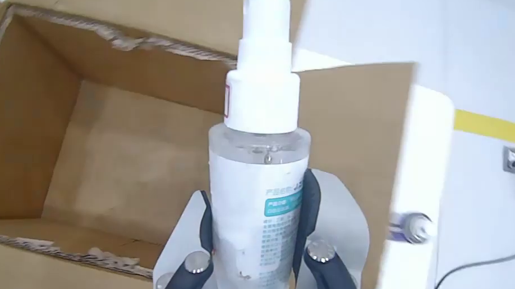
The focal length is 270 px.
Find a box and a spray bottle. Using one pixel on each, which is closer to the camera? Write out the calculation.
Box: at (15, 108), depth ~ 30.8 cm
Spray bottle: at (258, 108), depth ~ 8.6 cm
Depths: 8.6 < 30.8
Closer: spray bottle
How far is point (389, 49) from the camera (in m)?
1.16
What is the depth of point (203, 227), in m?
0.10
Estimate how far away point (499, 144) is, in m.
1.19
